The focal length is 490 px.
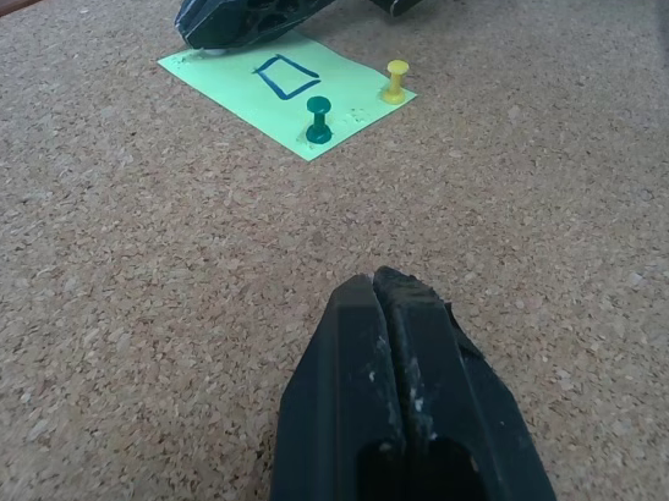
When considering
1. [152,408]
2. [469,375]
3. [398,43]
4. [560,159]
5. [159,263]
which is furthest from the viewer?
[398,43]

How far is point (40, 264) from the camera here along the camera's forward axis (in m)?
0.111

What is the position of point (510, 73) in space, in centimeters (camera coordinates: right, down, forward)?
(6.4, -6.5, 17.5)

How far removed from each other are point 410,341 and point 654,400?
0.199ft

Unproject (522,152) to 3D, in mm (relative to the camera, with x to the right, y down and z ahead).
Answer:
(57, -30, 145)

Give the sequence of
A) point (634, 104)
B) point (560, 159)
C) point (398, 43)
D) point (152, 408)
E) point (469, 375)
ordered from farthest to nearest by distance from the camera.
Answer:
point (398, 43), point (634, 104), point (560, 159), point (152, 408), point (469, 375)

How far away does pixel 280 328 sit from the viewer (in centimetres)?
10.3

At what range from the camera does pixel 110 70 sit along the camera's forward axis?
0.539 ft

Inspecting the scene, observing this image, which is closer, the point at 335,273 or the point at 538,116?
the point at 335,273

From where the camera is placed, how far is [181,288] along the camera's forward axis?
108 mm

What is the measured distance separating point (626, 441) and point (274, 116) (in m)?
0.124

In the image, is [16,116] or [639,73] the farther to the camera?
[639,73]

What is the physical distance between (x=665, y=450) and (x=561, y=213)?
0.062 metres

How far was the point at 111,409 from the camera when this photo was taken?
91mm

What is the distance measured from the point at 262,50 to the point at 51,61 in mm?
73

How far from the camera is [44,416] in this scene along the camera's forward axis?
89 millimetres

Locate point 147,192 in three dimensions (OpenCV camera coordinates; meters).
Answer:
(-0.049, -0.015, 0.127)

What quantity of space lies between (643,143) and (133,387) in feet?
0.528

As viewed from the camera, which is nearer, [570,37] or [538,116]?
[538,116]

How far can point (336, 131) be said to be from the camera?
0.147m

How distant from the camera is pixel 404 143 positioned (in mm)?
146

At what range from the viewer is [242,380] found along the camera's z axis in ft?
0.313

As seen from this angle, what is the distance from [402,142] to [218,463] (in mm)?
102
